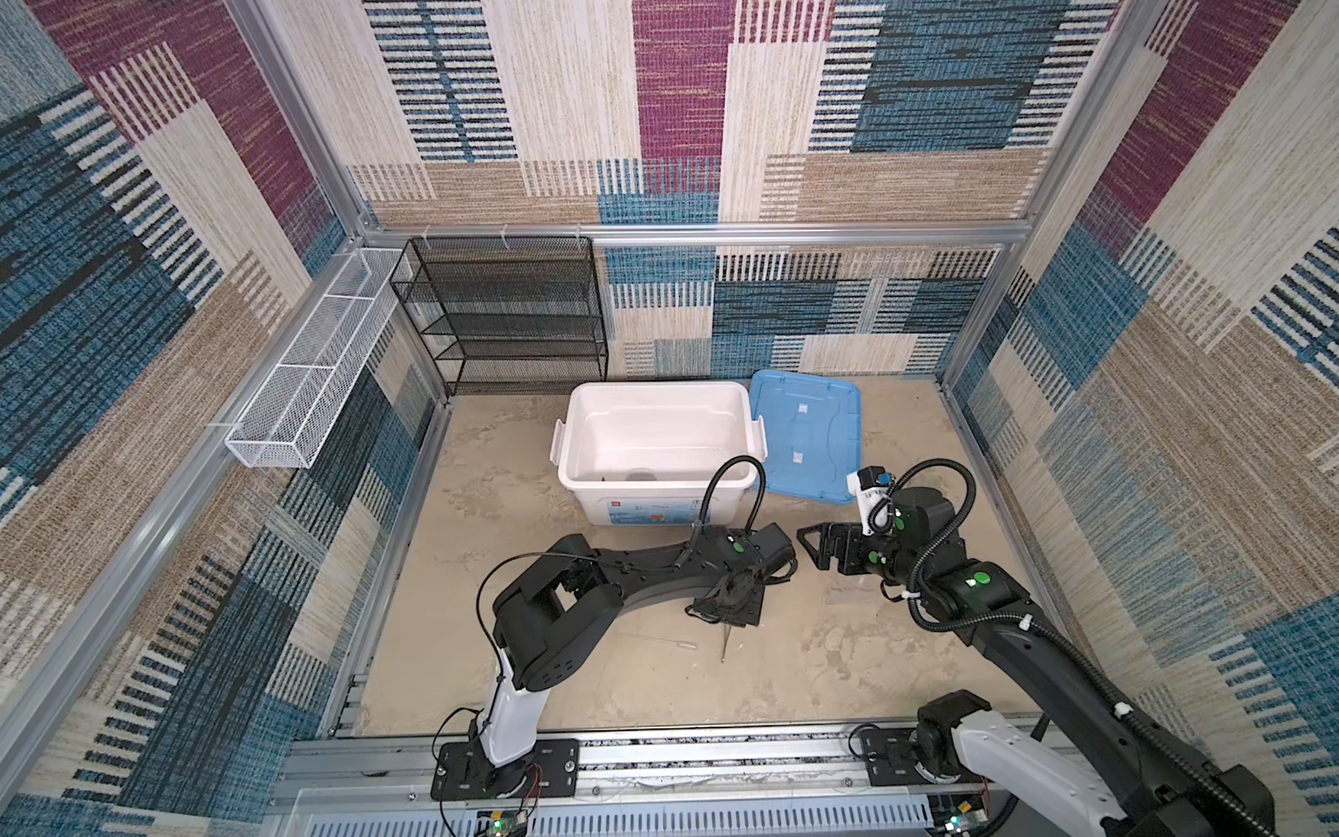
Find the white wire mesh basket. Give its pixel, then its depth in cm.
(289, 423), 71.5 cm
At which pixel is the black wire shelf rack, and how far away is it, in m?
(489, 312), 1.122 m
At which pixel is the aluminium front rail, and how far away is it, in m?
(810, 766), 0.756 m
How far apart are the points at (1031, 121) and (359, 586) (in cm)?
137.8
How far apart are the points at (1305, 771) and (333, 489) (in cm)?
130.7
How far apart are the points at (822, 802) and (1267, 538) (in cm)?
61.7
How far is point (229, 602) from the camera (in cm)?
66.9
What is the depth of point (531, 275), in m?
1.06
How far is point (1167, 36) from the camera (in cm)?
72.1
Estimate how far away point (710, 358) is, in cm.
123.2
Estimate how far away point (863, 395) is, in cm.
121.6
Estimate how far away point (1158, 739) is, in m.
0.43
